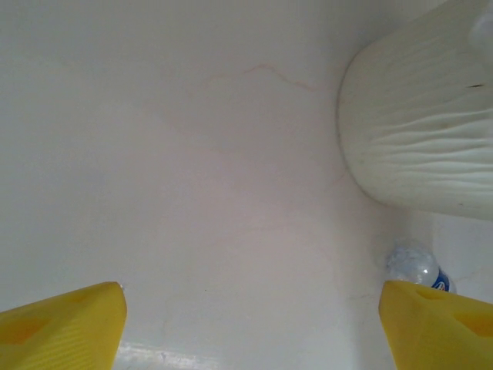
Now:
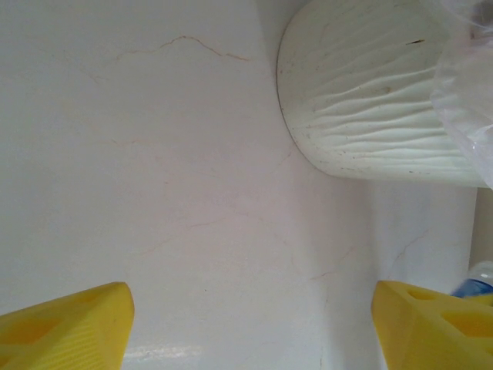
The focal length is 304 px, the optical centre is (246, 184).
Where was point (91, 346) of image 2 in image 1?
on the gripper
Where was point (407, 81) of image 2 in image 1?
[463, 119]
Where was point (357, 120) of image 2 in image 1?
[411, 151]
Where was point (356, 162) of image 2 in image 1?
[406, 190]
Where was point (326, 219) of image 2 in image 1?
[370, 243]
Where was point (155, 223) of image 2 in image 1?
[219, 221]
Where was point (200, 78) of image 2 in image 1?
[271, 101]
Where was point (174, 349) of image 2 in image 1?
[219, 338]
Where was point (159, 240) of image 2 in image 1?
[221, 236]
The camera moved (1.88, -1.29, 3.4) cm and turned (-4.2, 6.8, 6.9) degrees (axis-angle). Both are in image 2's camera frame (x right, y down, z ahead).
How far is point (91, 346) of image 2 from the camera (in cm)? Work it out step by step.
In image 1: it moves with the camera, so can't triangulate
Estimated depth ≈ 7.2 cm
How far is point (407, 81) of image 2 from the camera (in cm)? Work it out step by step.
In image 1: (463, 119)
Lens distortion: small
With the camera's turn undone = (463, 119) rotated by (4.2, -6.8, -6.9) degrees = (406, 78)
Disparity in y = 78 - 81 = -3 px, too small to triangulate
Estimated depth ≈ 21.6 cm
